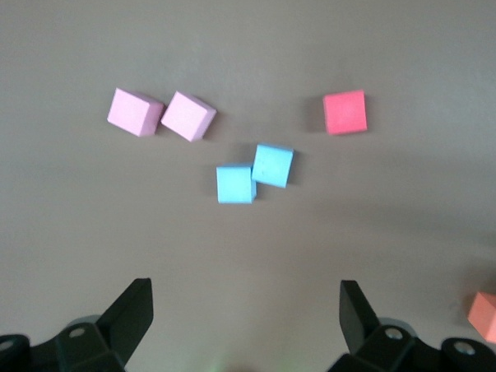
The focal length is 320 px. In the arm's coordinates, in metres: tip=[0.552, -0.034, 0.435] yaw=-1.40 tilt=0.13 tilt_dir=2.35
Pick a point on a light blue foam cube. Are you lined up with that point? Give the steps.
Light blue foam cube: at (273, 160)
Where the gripper would land: (283, 178)
Gap right in the image ≈ -0.016 m
Gap up in the image ≈ 0.031 m
Image right, in the arm's axes = (cos(yaw), sin(yaw)) = (cos(-1.40), sin(-1.40)) = (0.170, -0.985)
Image up, in the arm's axes = (-sin(yaw), cos(yaw)) = (0.985, 0.170)
Move = gap right × image right + gap up × image up = -0.016 × (0.170, -0.985) + 0.031 × (0.985, 0.170) = (0.028, 0.021) m
Goal = tip + move = (0.552, -0.034) + (0.028, 0.021) = (0.580, -0.013) m
Length of the move = √(0.028² + 0.021²) = 0.035 m
Lined up (within 0.02 m)? 0.035 ≥ 0.02, so no
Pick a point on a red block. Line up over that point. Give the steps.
Red block: at (344, 108)
Where the gripper would land: (283, 178)
Gap right in the image ≈ 0.098 m
Gap up in the image ≈ 0.114 m
Image right, in the arm's axes = (cos(yaw), sin(yaw)) = (cos(-1.40), sin(-1.40)) = (0.170, -0.985)
Image up, in the arm's axes = (-sin(yaw), cos(yaw)) = (0.985, 0.170)
Move = gap right × image right + gap up × image up = 0.098 × (0.170, -0.985) + 0.114 × (0.985, 0.170) = (0.129, -0.077) m
Goal = tip + move = (0.552, -0.034) + (0.129, -0.077) = (0.681, -0.111) m
Length of the move = √(0.129² + (-0.077)²) = 0.150 m
Lined up to begin with (within 0.02 m)? 0.150 ≥ 0.02, so no
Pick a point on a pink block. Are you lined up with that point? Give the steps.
Pink block: at (189, 116)
Where the gripper would land: (283, 178)
Gap right in the image ≈ -0.156 m
Gap up in the image ≈ 0.106 m
Image right, in the arm's axes = (cos(yaw), sin(yaw)) = (cos(-1.40), sin(-1.40)) = (0.170, -0.985)
Image up, in the arm's axes = (-sin(yaw), cos(yaw)) = (0.985, 0.170)
Move = gap right × image right + gap up × image up = -0.156 × (0.170, -0.985) + 0.106 × (0.985, 0.170) = (0.078, 0.172) m
Goal = tip + move = (0.552, -0.034) + (0.078, 0.172) = (0.630, 0.138) m
Length of the move = √(0.078² + 0.172²) = 0.189 m
Lined up (within 0.02 m)? 0.189 ≥ 0.02, so no
